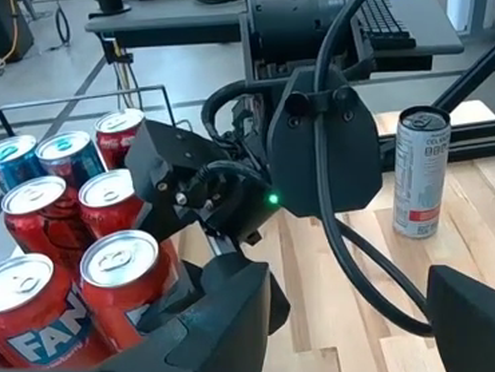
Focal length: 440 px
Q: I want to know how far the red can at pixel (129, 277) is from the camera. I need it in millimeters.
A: about 298 mm
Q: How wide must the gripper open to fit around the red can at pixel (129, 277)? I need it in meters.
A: about 0.062 m
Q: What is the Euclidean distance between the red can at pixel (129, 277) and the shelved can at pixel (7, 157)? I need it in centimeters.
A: about 23.4 cm
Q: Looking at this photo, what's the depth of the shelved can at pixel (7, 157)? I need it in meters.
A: about 0.423 m
